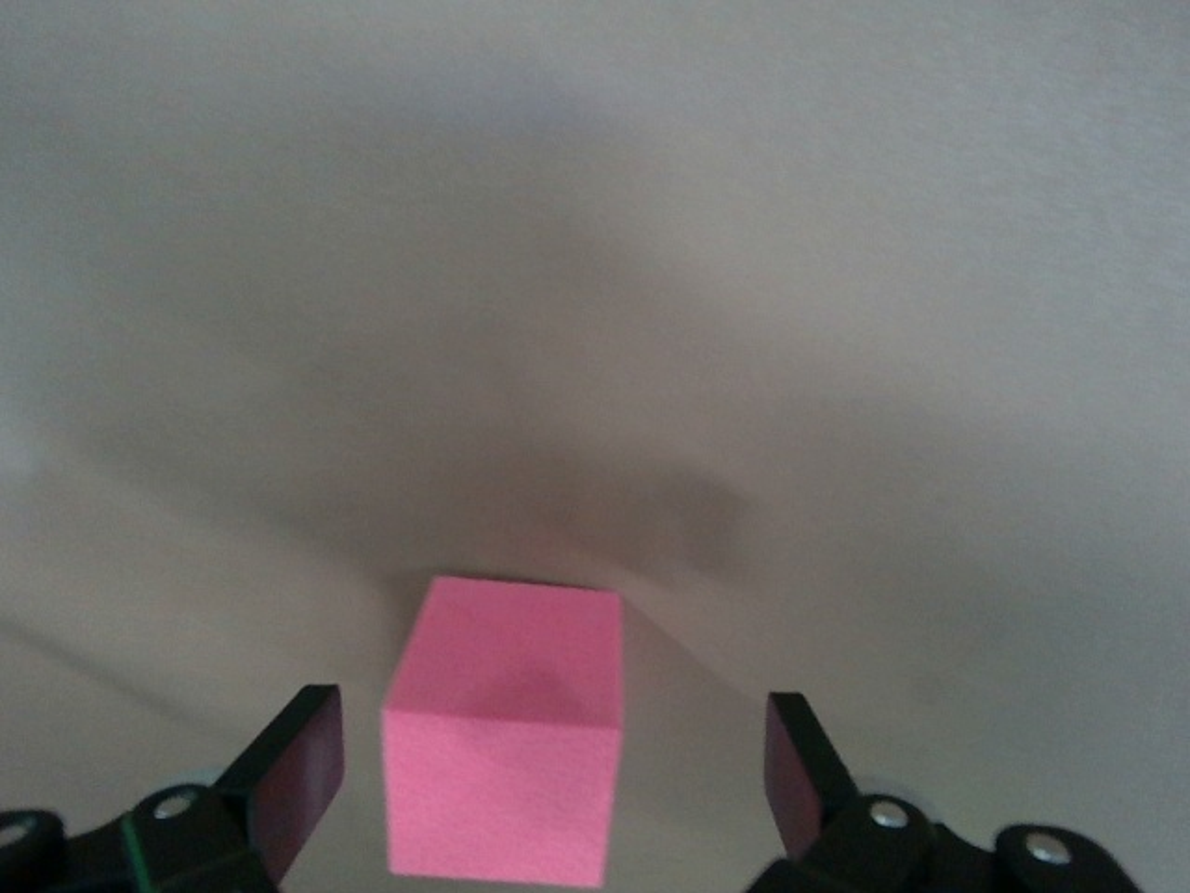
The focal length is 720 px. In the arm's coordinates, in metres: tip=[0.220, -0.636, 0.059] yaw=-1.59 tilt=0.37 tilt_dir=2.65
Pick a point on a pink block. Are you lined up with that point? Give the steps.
Pink block: at (502, 720)
Spot straight below the gripper: (562, 705)
Offset right in the image ≈ -0.013 m
Offset up in the image ≈ -0.001 m
Image right, in the arm's axes = (cos(yaw), sin(yaw)) = (cos(-1.59), sin(-1.59)) = (-0.019, -1.000)
Image up, in the arm's axes = (-sin(yaw), cos(yaw)) = (1.000, -0.019)
Move = offset right × image right + offset up × image up = -0.013 × (-0.019, -1.000) + (-0.001) × (1.000, -0.019) = (-0.001, 0.013) m
Goal = tip + move = (0.220, -0.636) + (-0.001, 0.013) = (0.219, -0.623) m
Distance to move = √((-0.001)² + 0.013²) = 0.013 m
Lined up (within 0.02 m)? 0.013 < 0.02, so yes
